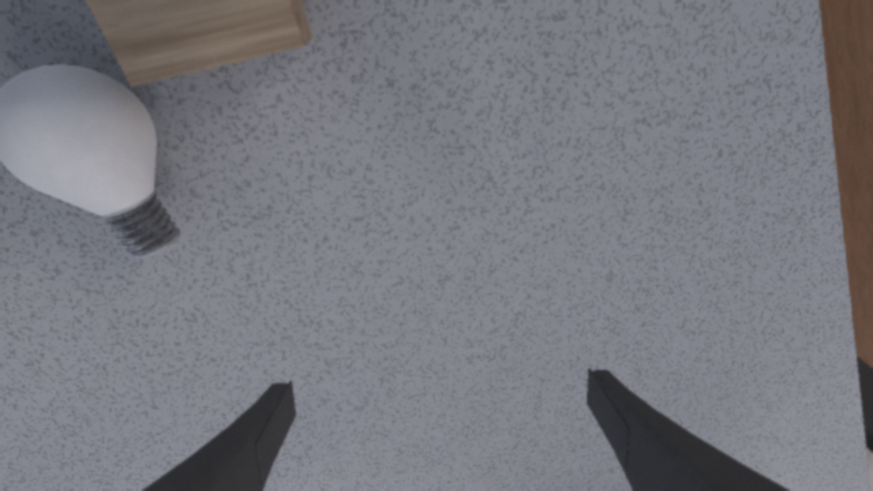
[request] Where does the block @ 197,33 sit relative to the end effector, in its frame, along all three axes?
[reply] left 2.5 inches; up 4.1 inches; forward 0.1 inches
[request] Is the spot at pixel 17,390 located on the left relative to the gripper in this image? Reply YES or NO.
[reply] YES
[request] For alignment with the bulb @ 86,150, is a left correction of the hand required? Reply YES or NO.
[reply] YES
[request] does the gripper need to shift left to line up with the spot at pixel 797,486
Reply YES or NO.
[reply] NO
[request] Is the spot at pixel 104,330 leftward or rightward of the gripper?
[reply] left
[request] What's the along-axis gap between the gripper tips and the spot at pixel 17,390?
[reply] about 2.0 inches
[request] Along the approach axis, how far is the spot at pixel 104,330 ahead of the jaws?
[reply] about 1.9 inches
